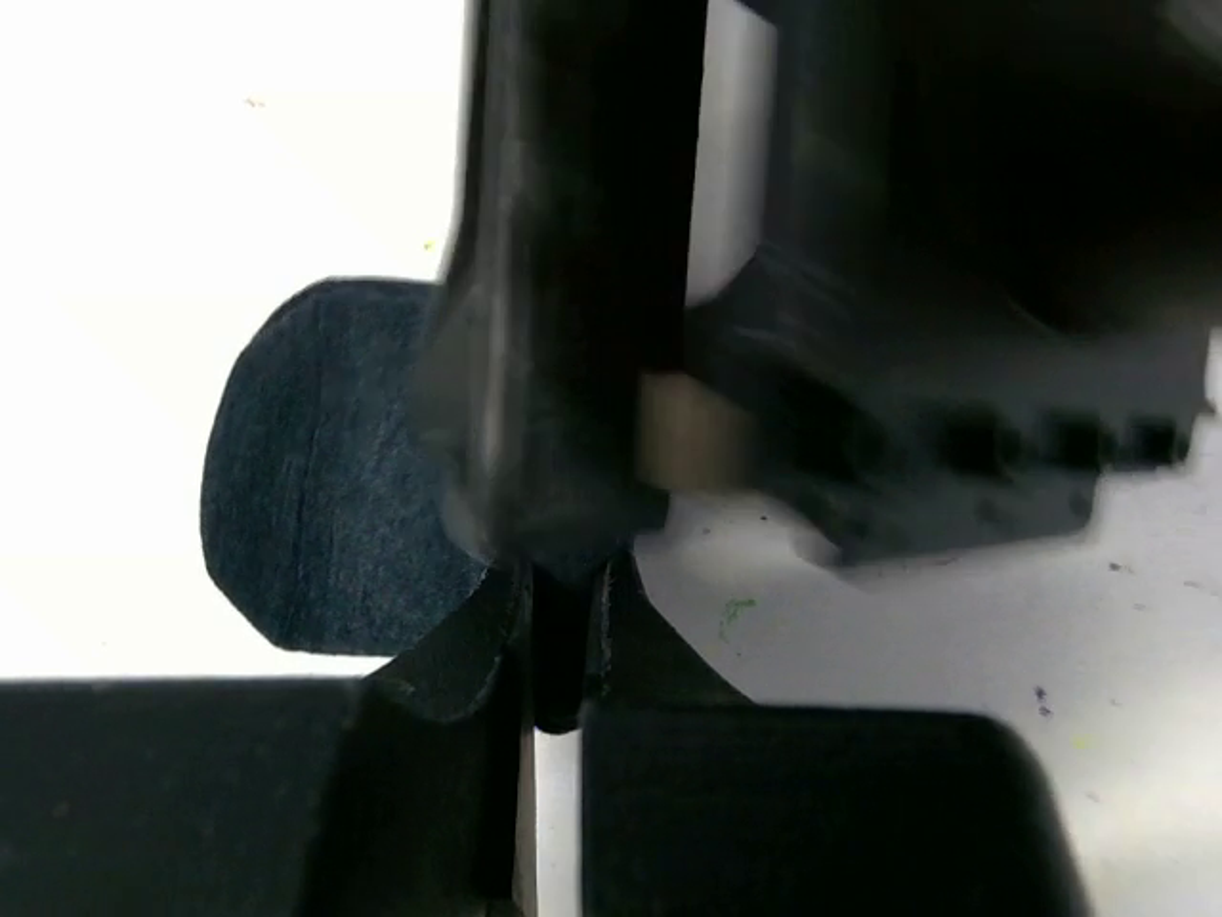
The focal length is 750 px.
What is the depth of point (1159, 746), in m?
0.159
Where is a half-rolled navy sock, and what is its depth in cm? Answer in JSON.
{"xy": [329, 549], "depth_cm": 16.4}
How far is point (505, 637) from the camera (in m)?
0.092
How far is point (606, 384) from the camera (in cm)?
7.3
